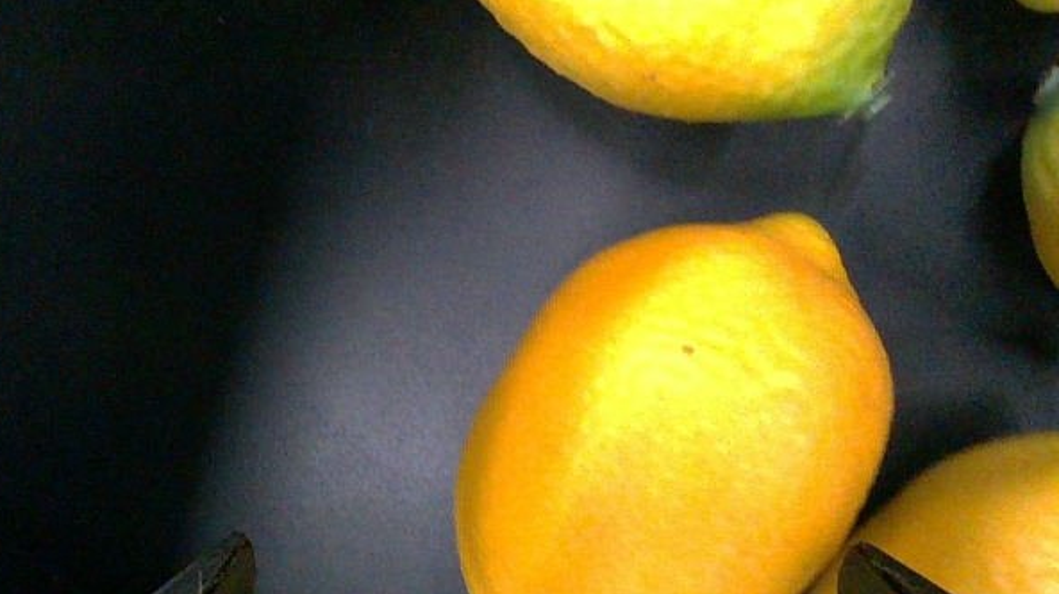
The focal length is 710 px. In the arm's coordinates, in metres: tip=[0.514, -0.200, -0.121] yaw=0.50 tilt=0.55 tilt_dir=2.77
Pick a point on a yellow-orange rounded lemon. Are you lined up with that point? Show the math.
Yellow-orange rounded lemon: pixel (974, 525)
Spot straight below the gripper: (553, 554)
Offset right in the picture: about 0.058 m
Offset up in the picture: about 0.005 m
Picture right, in the arm's axes = (cos(yaw), sin(yaw)) = (cos(0.50), sin(0.50)) = (0.878, 0.479)
Picture up, in the arm's axes = (-sin(yaw), cos(yaw)) = (-0.479, 0.878)
Move = offset right * picture right + offset up * picture up = 0.058 * (0.878, 0.479) + 0.005 * (-0.479, 0.878) = (0.049, 0.032) m
New position = tip + move = (0.514, -0.200) + (0.049, 0.032) = (0.563, -0.168) m
Distance to move = sqrt(0.049^2 + 0.032^2) = 0.059 m
Lined up (within 0.02 m)? 0.059 >= 0.02, so no
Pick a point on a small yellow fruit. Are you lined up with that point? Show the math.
Small yellow fruit: pixel (675, 439)
Spot straight below the gripper: (553, 554)
Offset right in the picture: about 0.017 m
Offset up in the picture: about 0.018 m
Picture right, in the arm's axes = (cos(yaw), sin(yaw)) = (cos(0.50), sin(0.50)) = (0.878, 0.479)
Picture up, in the arm's axes = (-sin(yaw), cos(yaw)) = (-0.479, 0.878)
Move = offset right * picture right + offset up * picture up = 0.017 * (0.878, 0.479) + 0.018 * (-0.479, 0.878) = (0.006, 0.024) m
New position = tip + move = (0.514, -0.200) + (0.006, 0.024) = (0.520, -0.176) m
Distance to move = sqrt(0.006^2 + 0.024^2) = 0.025 m
Lined up (within 0.02 m)? 0.025 >= 0.02, so no
